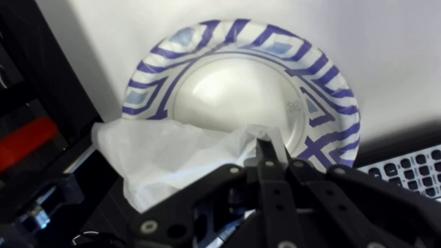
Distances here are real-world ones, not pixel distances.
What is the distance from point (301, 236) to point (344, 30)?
126 millimetres

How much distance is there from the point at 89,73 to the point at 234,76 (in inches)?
4.27

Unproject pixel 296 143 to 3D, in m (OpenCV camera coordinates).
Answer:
(0.055, 0.014, 0.188)

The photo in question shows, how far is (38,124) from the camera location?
23.7cm

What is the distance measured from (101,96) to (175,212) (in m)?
0.141

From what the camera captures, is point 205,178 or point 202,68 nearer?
point 205,178

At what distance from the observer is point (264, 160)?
0.433ft

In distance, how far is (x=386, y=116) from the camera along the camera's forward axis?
174mm

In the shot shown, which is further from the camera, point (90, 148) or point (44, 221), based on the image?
point (90, 148)

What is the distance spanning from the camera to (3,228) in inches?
5.07

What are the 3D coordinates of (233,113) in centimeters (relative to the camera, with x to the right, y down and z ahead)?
(0.9, -0.8, 18.9)

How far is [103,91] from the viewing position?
195 millimetres

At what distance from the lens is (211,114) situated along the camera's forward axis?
191 mm

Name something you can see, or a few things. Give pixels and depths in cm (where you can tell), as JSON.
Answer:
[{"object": "tissue", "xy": [169, 155]}, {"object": "bowl", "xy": [233, 88], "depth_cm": 17.9}]

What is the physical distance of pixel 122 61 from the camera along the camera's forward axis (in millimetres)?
180

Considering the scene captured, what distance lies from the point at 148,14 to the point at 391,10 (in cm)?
14.3

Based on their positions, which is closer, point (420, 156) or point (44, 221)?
point (44, 221)

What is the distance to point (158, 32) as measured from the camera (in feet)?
0.544
